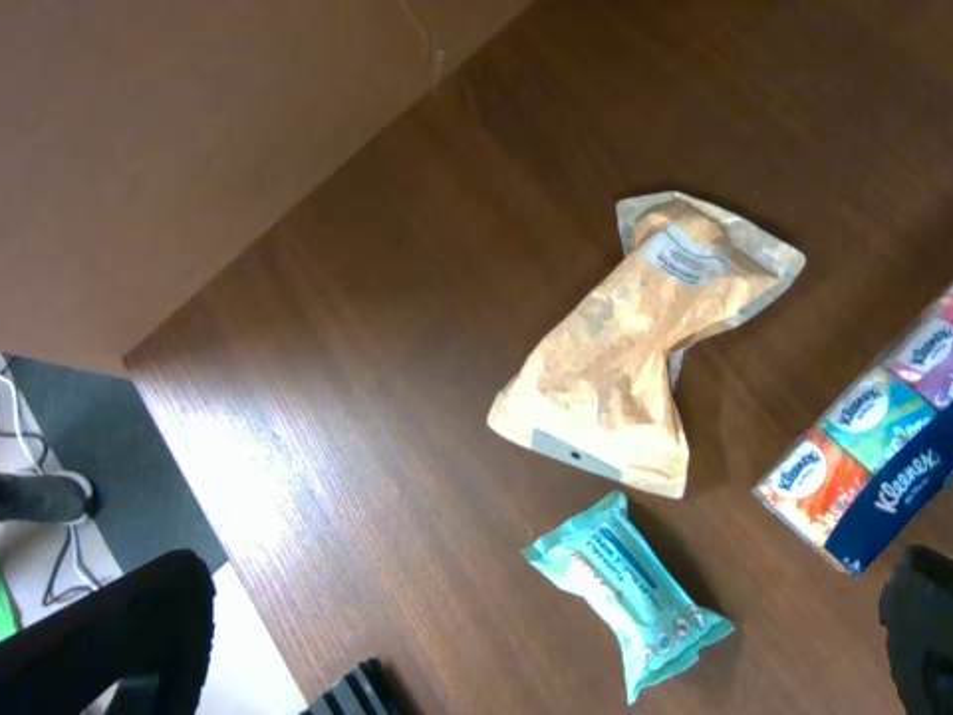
How far into the scene is the teal packet, counting from the camera? Answer in centimetres. Just the number. Answer: 40.7
How far into the scene is the tan pouch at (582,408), counting from the camera? Answer in centimetres. Just the number. Answer: 44.1
Does the teal packet appear on the left or right relative to the tool tip? Answer: right
What side-to-side motion aligns the claw with the tan pouch? Answer in centimetres. Just the number. Use signs: + is right. Answer: +0.7
